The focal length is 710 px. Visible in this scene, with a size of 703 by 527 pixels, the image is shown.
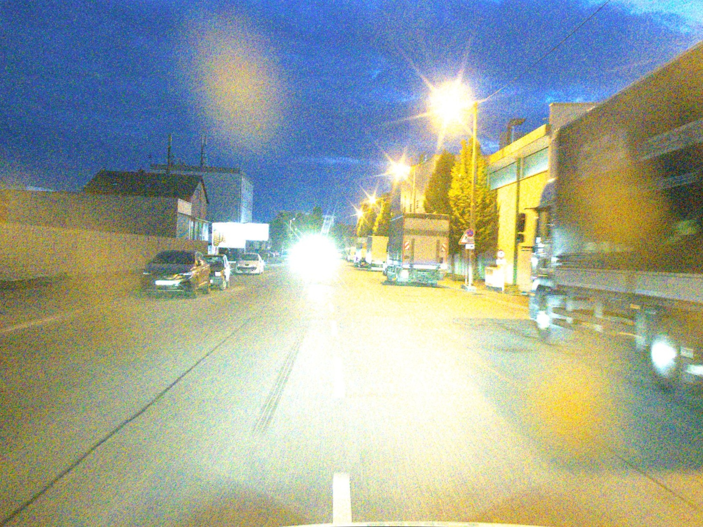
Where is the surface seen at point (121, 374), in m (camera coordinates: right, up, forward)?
(-2.96, -1.37, 9.32)

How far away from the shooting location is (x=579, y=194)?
11495 millimetres

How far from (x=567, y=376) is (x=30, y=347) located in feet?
28.0

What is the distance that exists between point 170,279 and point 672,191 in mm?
17860

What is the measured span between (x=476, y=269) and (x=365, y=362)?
1385 inches

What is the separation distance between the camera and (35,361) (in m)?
10.5

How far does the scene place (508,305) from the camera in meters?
23.7

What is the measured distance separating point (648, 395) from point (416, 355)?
3.94m

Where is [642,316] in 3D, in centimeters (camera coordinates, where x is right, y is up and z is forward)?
(388, -68, 929)

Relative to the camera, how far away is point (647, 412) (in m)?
7.20

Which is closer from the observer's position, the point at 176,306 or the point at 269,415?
the point at 269,415

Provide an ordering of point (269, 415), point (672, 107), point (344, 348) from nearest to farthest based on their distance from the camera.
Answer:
1. point (269, 415)
2. point (672, 107)
3. point (344, 348)

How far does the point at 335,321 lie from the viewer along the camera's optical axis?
16650mm

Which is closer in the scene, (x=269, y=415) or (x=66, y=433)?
(x=66, y=433)

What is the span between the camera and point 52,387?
8.50m

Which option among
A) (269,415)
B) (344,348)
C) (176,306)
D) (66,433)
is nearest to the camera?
(66,433)

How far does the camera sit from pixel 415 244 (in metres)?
39.1

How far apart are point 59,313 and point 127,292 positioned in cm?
707

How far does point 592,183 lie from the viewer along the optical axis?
11.1m

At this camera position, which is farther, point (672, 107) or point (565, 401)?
point (672, 107)

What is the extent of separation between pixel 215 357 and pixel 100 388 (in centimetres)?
244

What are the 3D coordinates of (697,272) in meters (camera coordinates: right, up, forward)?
(3.81, -0.09, 7.62)

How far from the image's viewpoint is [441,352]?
11550mm
